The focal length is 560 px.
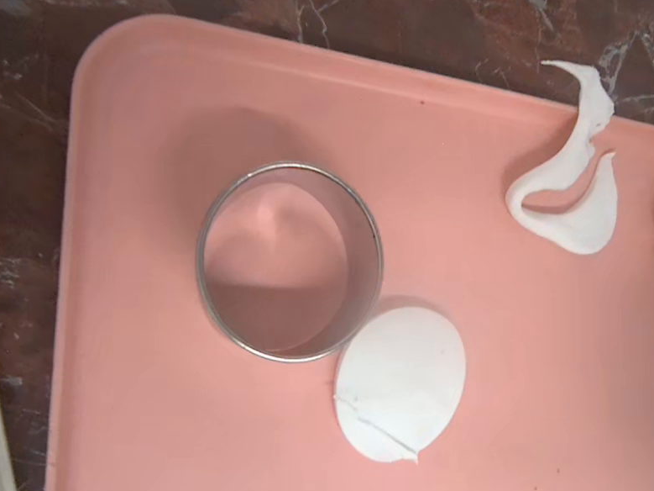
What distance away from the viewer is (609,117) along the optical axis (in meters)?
0.30

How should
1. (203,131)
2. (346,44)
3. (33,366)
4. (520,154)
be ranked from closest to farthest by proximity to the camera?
(33,366) → (203,131) → (346,44) → (520,154)

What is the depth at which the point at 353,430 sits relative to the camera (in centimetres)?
25.4

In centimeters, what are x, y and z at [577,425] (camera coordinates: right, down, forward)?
(14.0, 9.5, 29.4)

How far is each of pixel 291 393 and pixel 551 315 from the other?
14.6 centimetres

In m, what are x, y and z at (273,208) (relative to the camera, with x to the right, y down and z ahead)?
(-0.020, -0.015, 0.257)

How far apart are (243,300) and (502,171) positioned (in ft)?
0.48

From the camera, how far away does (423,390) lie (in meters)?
0.26

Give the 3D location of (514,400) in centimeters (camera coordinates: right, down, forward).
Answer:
(9.9, 7.7, 28.4)

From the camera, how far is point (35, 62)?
24.0 centimetres

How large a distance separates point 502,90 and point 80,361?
217mm

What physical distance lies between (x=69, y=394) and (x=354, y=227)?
119 millimetres

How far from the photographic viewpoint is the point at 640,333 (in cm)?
31.4

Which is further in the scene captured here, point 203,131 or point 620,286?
point 620,286

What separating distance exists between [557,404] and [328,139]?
18.0cm

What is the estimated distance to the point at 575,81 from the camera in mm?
319

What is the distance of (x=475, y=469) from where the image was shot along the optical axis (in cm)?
27.4

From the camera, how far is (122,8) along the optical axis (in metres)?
0.25

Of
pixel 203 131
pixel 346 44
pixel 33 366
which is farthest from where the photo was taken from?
pixel 346 44

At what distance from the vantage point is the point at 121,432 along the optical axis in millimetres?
233

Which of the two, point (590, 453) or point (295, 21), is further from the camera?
point (590, 453)

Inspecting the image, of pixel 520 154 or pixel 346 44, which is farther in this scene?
pixel 520 154

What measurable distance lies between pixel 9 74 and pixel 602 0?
1.029 feet
